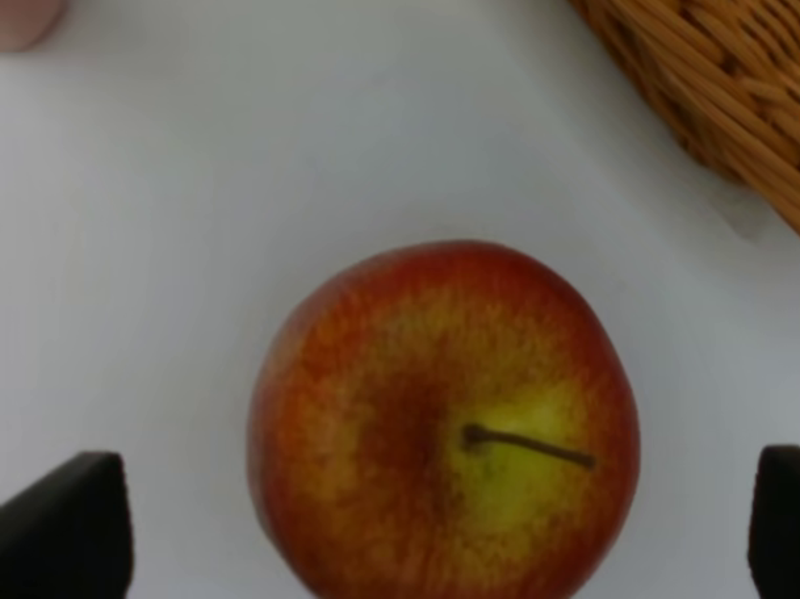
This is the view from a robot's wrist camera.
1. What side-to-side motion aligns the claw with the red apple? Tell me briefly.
Looks like 0.001 m left.
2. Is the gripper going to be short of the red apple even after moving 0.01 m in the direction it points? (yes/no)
yes
